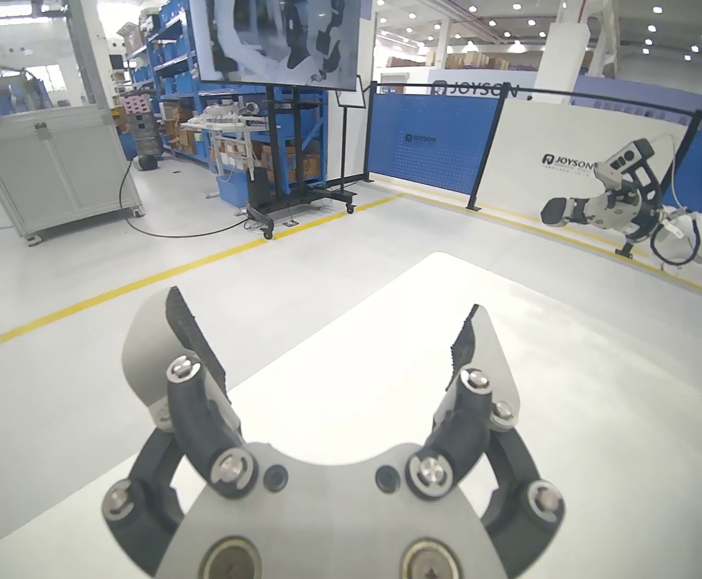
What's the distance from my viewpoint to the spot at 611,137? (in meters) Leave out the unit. 1.874
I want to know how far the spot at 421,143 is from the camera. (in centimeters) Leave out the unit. 299.1
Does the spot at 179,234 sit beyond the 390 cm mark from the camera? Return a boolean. False
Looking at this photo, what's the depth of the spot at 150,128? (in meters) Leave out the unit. 4.242
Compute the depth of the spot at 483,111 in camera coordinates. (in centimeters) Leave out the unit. 242.6
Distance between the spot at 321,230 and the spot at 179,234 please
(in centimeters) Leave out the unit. 120.7
